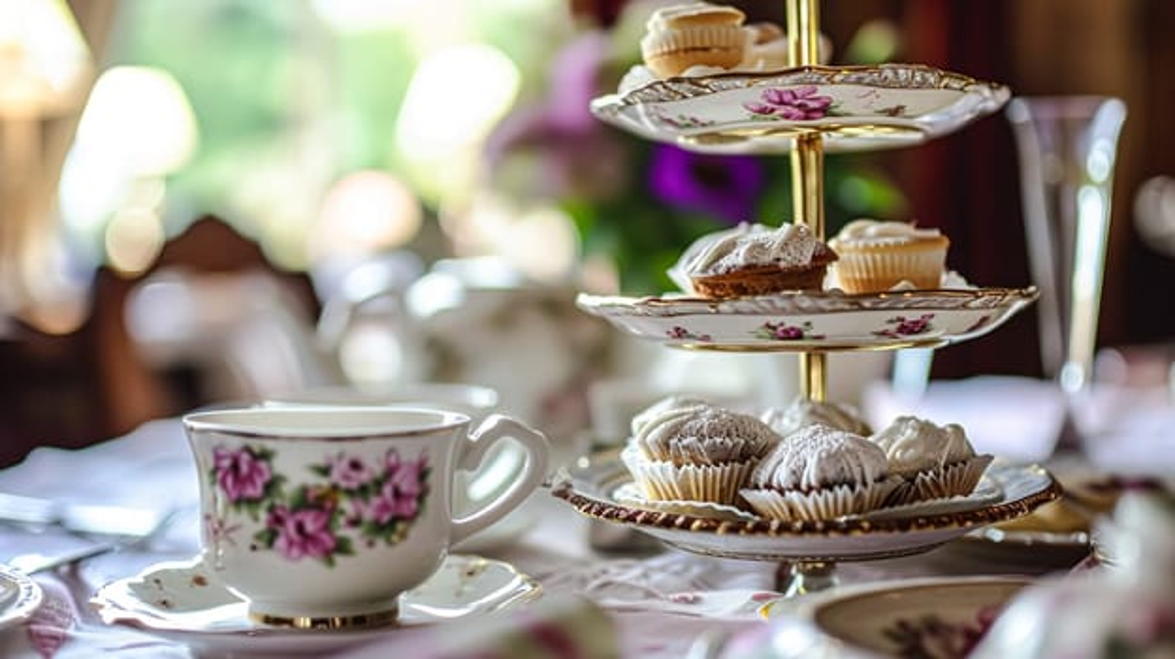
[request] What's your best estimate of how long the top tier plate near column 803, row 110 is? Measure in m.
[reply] That's around 0.178 meters.
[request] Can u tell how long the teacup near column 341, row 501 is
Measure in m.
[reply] Roughly 0.137 meters.
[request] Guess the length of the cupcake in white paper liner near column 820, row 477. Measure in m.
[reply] It's about 0.059 meters long.
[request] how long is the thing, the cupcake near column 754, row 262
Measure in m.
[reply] About 0.069 meters, I think.
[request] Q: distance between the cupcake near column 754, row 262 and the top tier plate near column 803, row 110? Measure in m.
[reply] They're about 0.068 meters apart.
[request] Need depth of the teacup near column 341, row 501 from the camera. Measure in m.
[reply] Its depth is about 0.901 meters.
